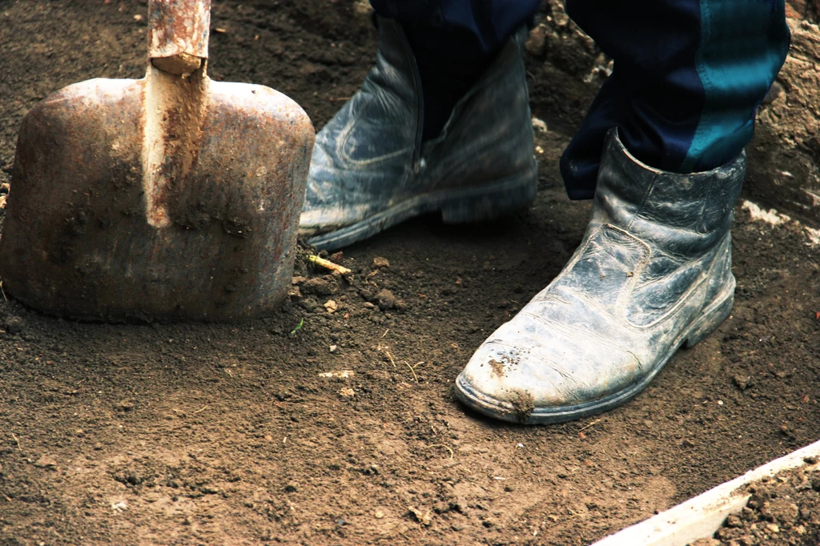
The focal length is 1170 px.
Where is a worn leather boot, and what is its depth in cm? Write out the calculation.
Pixel: (616, 297)
Edge pixels: (505, 419), (744, 157)
Size in the image = √((744 - 505)² + (419 - 157)²) = 355 px
Physical size ≈ 32.6 cm
Distance = focal length · physical size / size in the image = 1170 · 32.6 / 355 = 107.4 cm
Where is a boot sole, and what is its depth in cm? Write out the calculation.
Pixel: (610, 400)
Edge pixels: (487, 415), (730, 311)
Size in the image = √((730 - 487)² + (415 - 311)²) = 264 px
Physical size ≈ 23.4 cm
Distance = focal length · physical size / size in the image = 1170 · 23.4 / 264 = 103.7 cm
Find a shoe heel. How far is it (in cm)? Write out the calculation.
Pixel: (490, 200)
Edge pixels: (441, 215), (537, 186)
Size in the image = √((537 - 441)² + (215 - 186)²) = 100 px
Physical size ≈ 10.8 cm
Distance = focal length · physical size / size in the image = 1170 · 10.8 / 100 = 126.4 cm
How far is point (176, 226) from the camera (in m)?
1.018
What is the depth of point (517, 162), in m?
1.250
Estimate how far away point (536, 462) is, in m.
0.991
